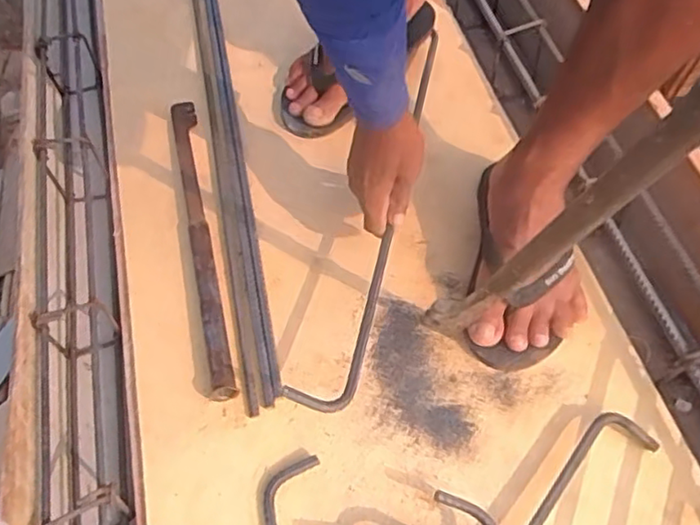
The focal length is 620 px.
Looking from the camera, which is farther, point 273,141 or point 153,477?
point 273,141

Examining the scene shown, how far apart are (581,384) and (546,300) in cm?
9.0

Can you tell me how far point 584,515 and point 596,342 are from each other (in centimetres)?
18.0

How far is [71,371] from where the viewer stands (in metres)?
0.651

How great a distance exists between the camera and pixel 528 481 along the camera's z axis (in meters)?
0.606

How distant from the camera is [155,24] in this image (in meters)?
0.896

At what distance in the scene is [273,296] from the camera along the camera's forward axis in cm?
68.0

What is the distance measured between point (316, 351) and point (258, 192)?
214 millimetres

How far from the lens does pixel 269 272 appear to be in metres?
0.694

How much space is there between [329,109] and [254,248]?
0.222 m

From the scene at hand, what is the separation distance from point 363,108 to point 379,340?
0.796 ft

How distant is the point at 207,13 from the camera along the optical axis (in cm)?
91.1

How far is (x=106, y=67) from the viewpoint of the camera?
849mm

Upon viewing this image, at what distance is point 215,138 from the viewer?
30.98 inches

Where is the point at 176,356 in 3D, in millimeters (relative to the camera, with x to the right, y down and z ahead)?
(-184, 99, 632)

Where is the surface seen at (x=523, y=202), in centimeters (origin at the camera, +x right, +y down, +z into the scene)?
(17.1, -6.2, 67.1)

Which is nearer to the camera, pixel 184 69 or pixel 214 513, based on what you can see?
pixel 214 513

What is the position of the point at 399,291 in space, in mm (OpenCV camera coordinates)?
(51, 33, 710)

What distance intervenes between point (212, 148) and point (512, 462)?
496 mm

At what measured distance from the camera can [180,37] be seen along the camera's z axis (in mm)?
883

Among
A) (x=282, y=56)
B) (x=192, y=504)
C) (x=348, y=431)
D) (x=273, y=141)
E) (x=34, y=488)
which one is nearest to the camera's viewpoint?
(x=34, y=488)

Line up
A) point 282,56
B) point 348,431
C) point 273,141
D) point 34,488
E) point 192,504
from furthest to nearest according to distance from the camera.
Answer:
point 282,56 → point 273,141 → point 348,431 → point 192,504 → point 34,488

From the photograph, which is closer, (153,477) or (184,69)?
(153,477)
